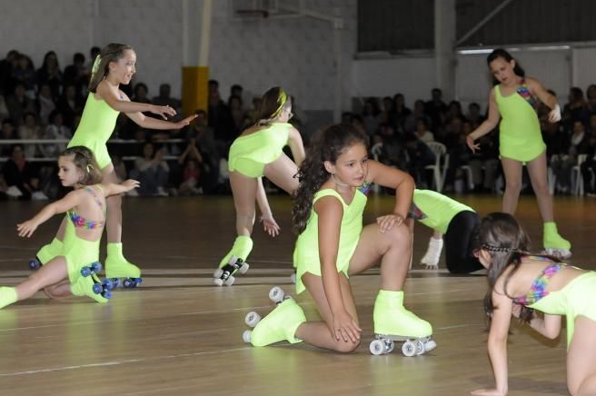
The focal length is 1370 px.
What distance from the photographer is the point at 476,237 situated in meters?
4.32

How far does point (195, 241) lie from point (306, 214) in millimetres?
6097

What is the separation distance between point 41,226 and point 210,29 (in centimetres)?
1157

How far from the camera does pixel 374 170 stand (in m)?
5.25

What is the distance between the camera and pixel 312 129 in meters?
27.3

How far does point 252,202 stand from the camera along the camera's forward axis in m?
8.28

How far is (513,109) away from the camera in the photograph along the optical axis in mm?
9562

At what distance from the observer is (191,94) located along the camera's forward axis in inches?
891

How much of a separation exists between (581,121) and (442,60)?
540 cm

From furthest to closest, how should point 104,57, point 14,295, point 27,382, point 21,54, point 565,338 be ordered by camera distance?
point 21,54
point 104,57
point 14,295
point 565,338
point 27,382

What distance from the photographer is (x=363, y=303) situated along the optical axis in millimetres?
6763

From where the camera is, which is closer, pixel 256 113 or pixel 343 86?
pixel 256 113

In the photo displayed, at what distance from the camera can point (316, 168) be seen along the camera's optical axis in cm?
511

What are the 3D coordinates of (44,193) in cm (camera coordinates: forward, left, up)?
(2009, 370, 7)

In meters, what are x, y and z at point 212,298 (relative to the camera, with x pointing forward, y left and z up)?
(7.03, 0.44, -0.51)

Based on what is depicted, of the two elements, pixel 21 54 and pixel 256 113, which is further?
pixel 21 54

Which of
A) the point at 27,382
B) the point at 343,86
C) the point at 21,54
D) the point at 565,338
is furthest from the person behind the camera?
the point at 343,86

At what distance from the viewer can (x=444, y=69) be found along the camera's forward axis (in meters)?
26.9

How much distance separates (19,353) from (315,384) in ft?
4.27

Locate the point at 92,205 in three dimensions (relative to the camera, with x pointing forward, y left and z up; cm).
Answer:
(709, 106, -4)

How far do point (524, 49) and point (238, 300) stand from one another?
64.6 feet

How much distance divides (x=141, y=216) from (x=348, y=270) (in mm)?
9662

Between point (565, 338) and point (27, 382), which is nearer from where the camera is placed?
point (27, 382)
